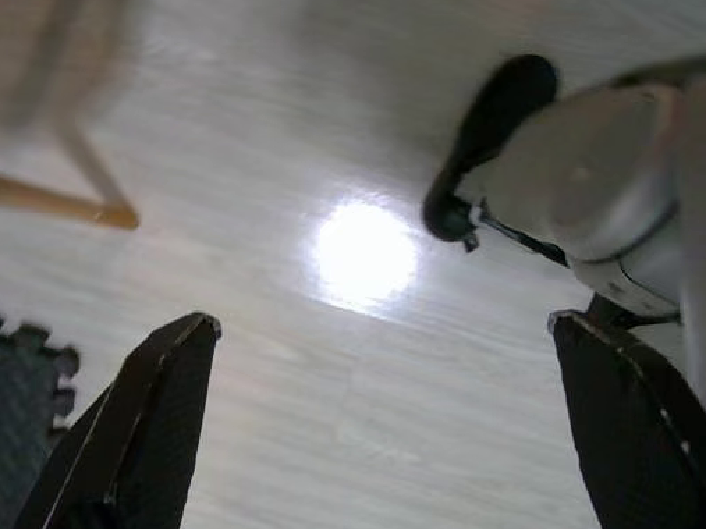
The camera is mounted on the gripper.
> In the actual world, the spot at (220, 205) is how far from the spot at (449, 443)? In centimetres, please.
38.4 centimetres
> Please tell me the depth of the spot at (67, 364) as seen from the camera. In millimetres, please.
647 millimetres
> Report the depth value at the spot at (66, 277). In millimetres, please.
648 millimetres
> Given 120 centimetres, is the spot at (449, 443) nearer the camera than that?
yes
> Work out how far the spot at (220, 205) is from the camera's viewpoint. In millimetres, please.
610 millimetres
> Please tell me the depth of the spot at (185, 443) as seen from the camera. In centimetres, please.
8.8 centimetres
